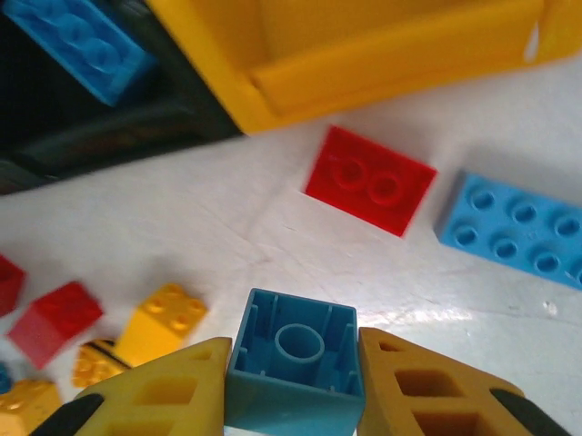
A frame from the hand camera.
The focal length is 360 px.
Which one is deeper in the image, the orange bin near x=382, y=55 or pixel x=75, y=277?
pixel x=75, y=277
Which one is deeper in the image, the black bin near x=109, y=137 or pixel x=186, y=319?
pixel x=186, y=319
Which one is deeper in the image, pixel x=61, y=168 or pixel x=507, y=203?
pixel x=61, y=168
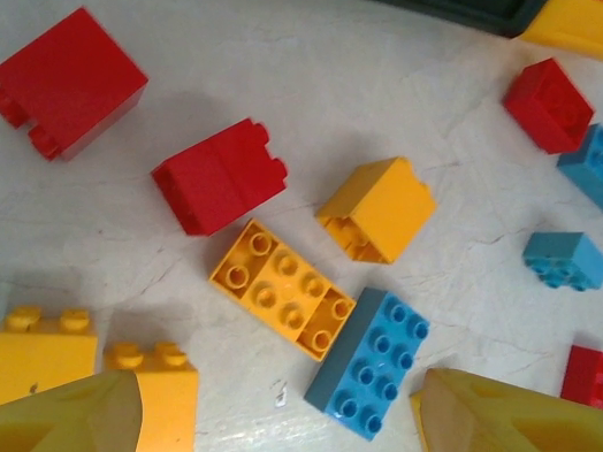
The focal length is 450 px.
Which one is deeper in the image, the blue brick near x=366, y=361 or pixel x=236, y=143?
the blue brick near x=366, y=361
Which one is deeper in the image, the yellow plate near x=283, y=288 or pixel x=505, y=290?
pixel x=505, y=290
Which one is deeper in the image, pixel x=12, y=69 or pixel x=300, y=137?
pixel x=300, y=137
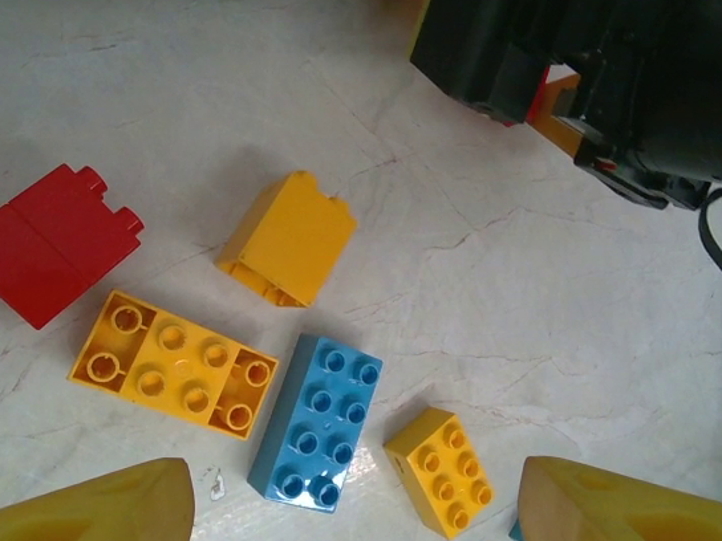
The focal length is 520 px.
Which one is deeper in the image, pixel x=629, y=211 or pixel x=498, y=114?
pixel x=629, y=211
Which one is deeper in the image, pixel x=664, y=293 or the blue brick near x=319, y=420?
pixel x=664, y=293
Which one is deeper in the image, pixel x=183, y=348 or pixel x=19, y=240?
pixel x=183, y=348
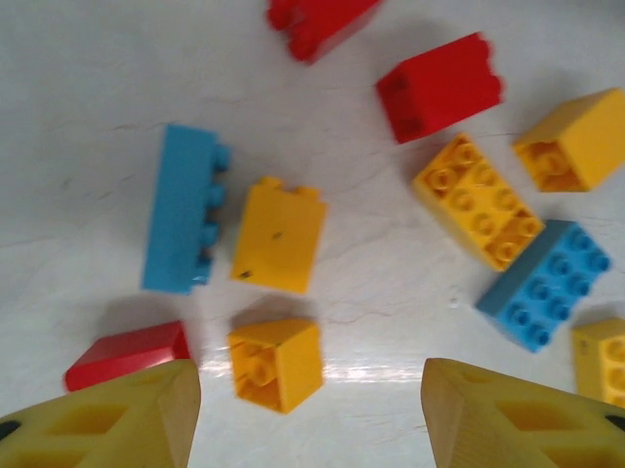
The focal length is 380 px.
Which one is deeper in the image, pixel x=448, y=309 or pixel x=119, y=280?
pixel x=448, y=309
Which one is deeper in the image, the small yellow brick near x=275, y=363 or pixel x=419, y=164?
pixel x=419, y=164
